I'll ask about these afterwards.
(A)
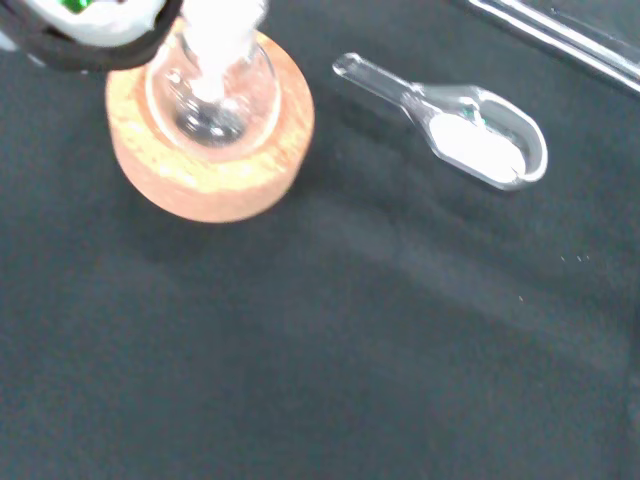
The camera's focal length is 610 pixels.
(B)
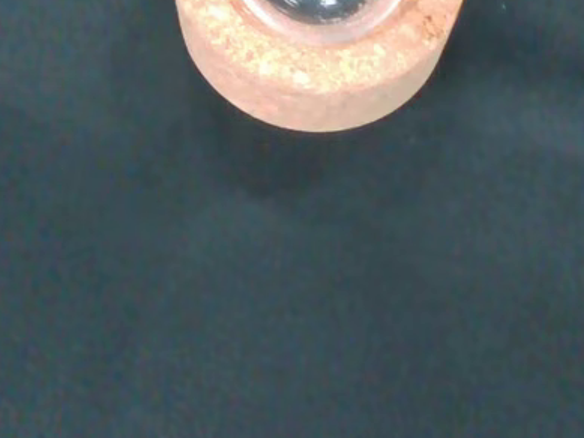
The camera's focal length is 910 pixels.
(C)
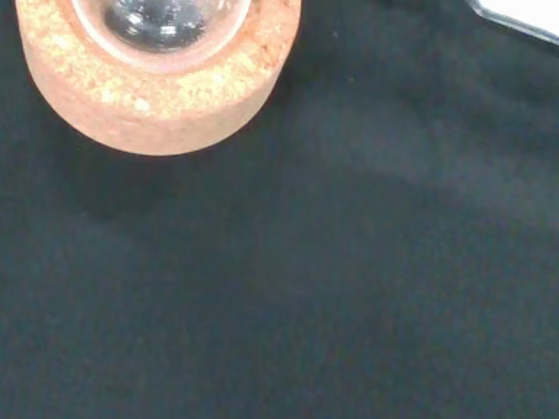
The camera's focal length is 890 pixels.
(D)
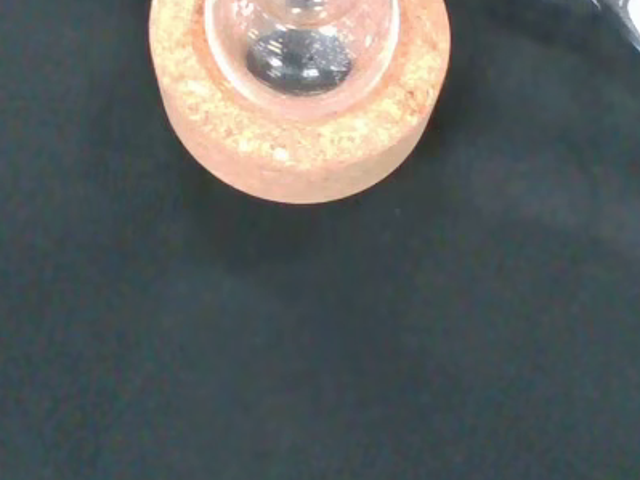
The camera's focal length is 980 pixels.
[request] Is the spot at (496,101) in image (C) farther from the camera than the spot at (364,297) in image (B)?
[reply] Yes.
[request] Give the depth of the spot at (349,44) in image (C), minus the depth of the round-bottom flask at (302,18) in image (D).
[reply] 4.3 centimeters.
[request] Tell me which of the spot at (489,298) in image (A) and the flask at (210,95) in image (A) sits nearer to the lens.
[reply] The flask at (210,95) in image (A).
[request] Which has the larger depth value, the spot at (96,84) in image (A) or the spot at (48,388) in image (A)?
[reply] The spot at (96,84) in image (A).
